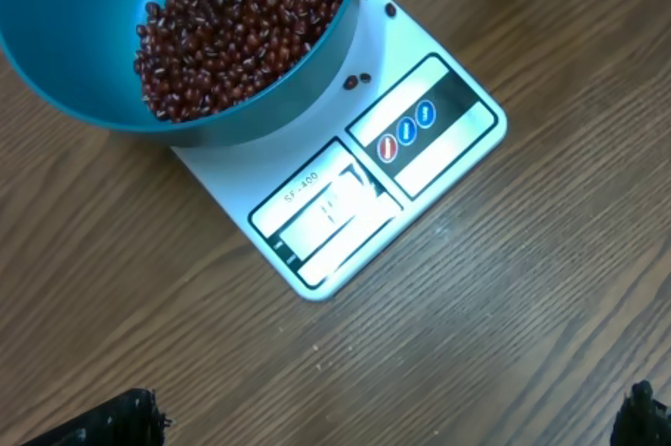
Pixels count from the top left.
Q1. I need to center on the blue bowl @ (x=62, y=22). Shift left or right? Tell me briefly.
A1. Left, no doubt.

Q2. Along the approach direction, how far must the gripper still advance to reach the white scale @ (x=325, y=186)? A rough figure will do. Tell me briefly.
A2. 0.18 meters or so.

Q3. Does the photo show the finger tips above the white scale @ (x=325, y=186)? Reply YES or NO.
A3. NO.

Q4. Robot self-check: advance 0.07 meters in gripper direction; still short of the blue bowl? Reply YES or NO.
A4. YES

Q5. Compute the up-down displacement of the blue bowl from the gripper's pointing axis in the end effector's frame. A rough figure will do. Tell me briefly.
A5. 0.07 meters up relative to the gripper axis.

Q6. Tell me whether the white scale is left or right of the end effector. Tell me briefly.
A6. Easy: left.

